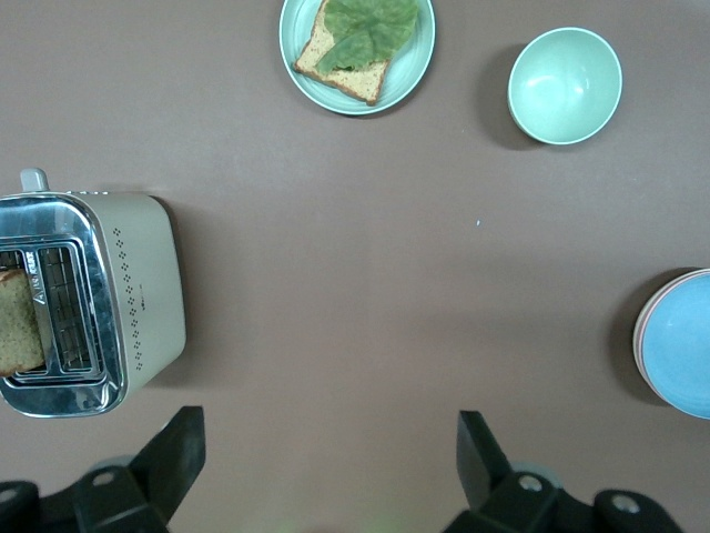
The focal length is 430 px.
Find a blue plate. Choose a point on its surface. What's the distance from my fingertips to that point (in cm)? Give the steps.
Where the fingertips would meet: pixel (331, 433), depth ~ 16.4 cm
Blue plate: pixel (671, 338), depth ~ 58.4 cm
Forward = object depth - fingertip depth = 58.4 - 16.4 = 42.0 cm
Right of the fingertips ~ 44.0 cm
Down from the fingertips ~ 2.9 cm
Distance = sqrt(forward**2 + right**2 + down**2) = sqrt(42.0**2 + 44.0**2 + 2.9**2) = 60.9 cm
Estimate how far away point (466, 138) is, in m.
0.577
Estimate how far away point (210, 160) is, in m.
0.597
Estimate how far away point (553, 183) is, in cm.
58.2
